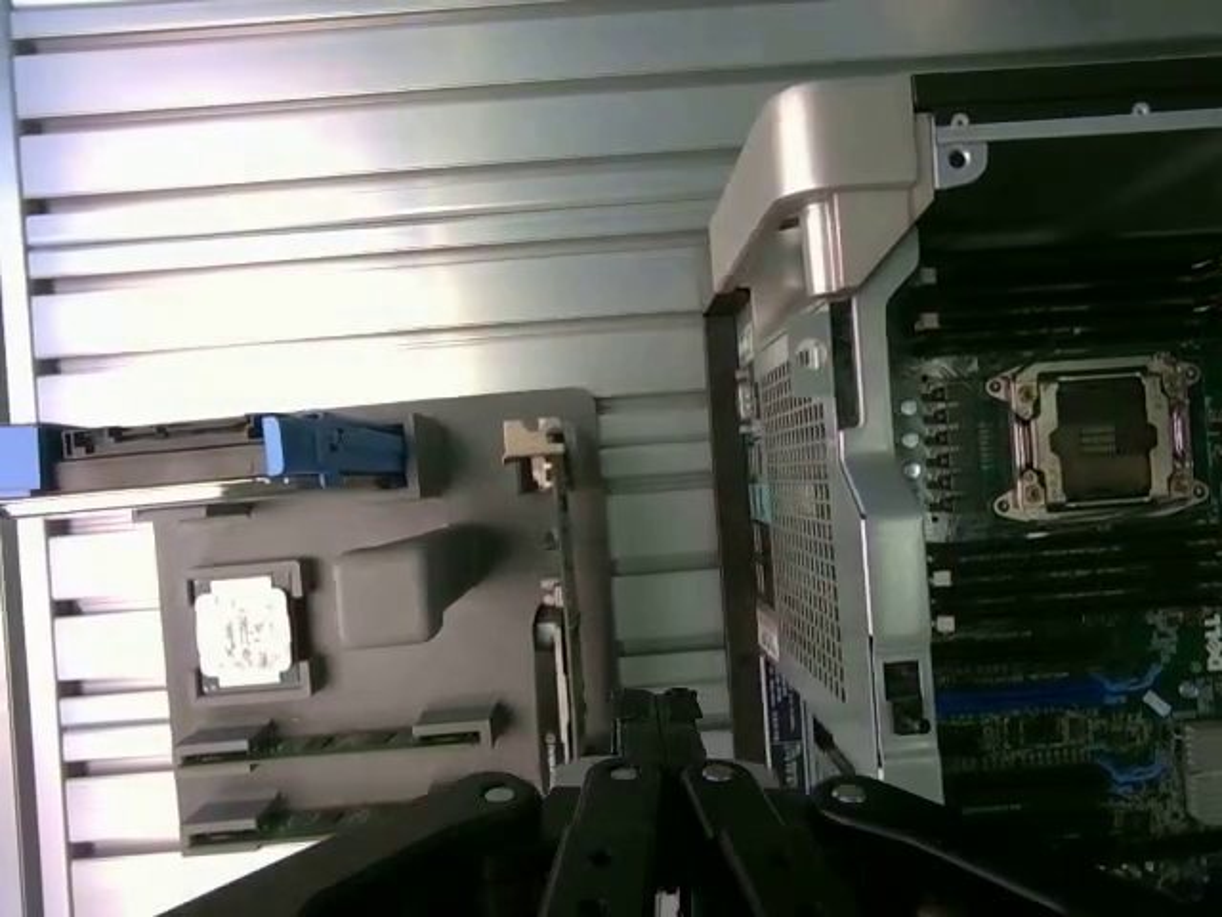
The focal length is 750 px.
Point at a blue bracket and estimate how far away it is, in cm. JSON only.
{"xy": [329, 447], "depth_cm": 23.4}
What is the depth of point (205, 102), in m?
0.37
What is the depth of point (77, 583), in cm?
36.7
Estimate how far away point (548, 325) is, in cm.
36.9
